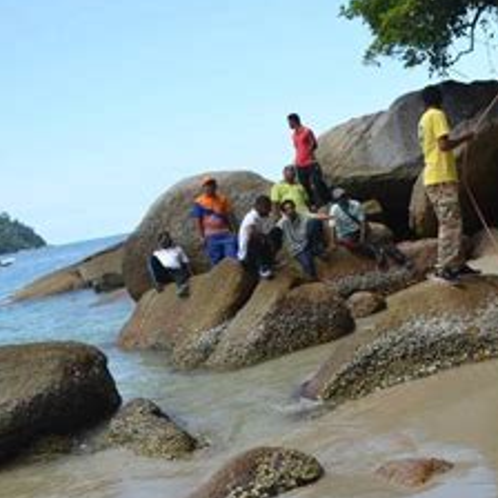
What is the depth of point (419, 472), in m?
4.61
